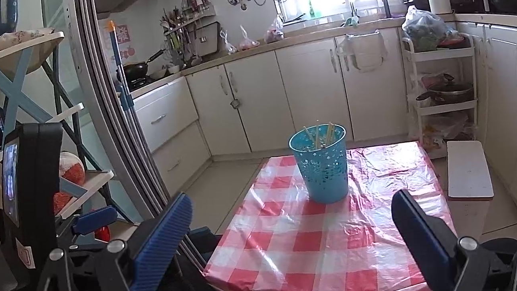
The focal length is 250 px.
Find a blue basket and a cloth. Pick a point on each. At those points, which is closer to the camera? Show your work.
Blue basket: pixel (324, 168), depth ≈ 52.4 cm
Cloth: pixel (288, 252), depth ≈ 45.0 cm
Depths: 45.0 < 52.4
Answer: cloth
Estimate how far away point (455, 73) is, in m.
1.190
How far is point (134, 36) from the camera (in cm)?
177.5
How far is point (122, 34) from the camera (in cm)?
164.8
